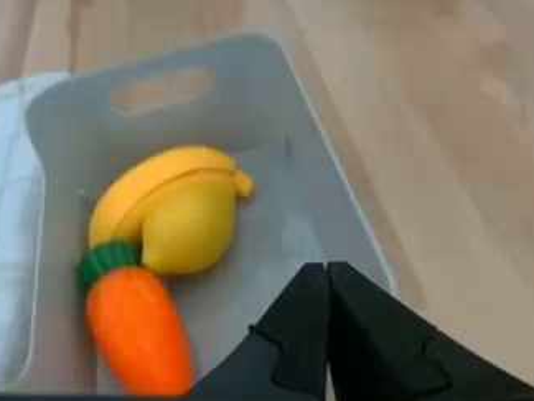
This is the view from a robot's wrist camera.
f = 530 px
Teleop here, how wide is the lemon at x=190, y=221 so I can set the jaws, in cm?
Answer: 4.5
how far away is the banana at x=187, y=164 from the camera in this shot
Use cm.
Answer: 28.7
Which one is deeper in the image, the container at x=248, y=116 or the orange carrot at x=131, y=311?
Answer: container
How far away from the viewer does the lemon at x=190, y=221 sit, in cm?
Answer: 26.4
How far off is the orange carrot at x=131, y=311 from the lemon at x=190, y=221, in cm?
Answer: 5.4
